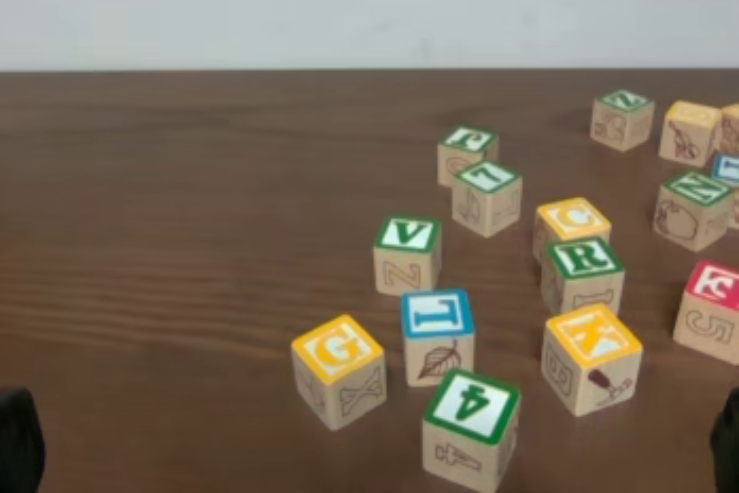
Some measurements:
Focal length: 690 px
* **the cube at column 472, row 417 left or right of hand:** right
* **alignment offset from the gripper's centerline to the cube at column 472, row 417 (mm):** right: 38, then down: 120
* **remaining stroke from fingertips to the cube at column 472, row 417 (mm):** 122
